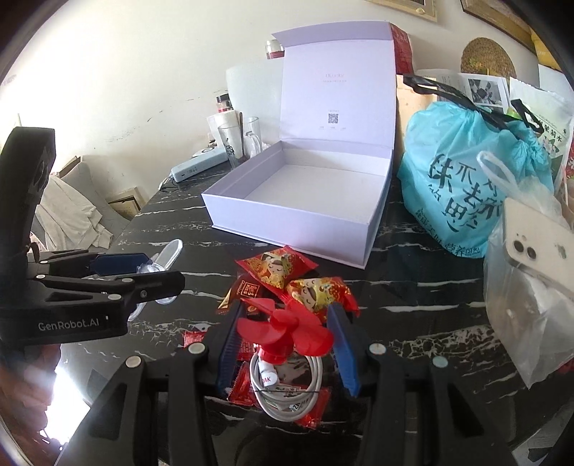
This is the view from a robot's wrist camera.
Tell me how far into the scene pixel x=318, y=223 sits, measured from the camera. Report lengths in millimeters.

214 millimeters

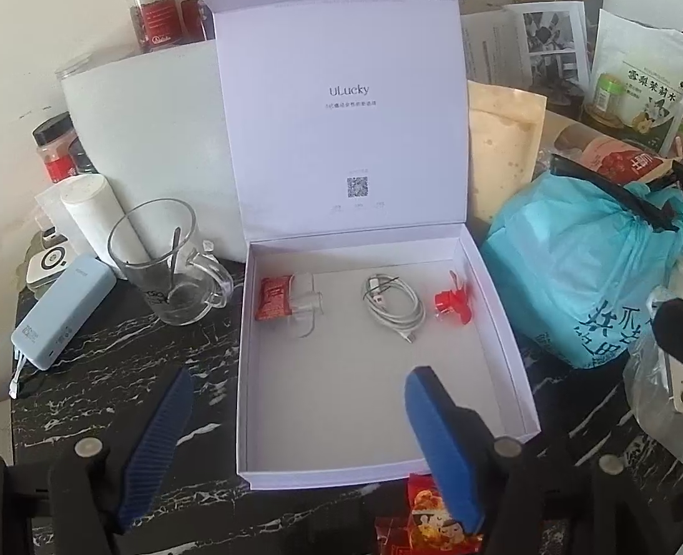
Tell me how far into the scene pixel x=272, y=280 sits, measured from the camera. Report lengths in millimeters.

394 millimeters

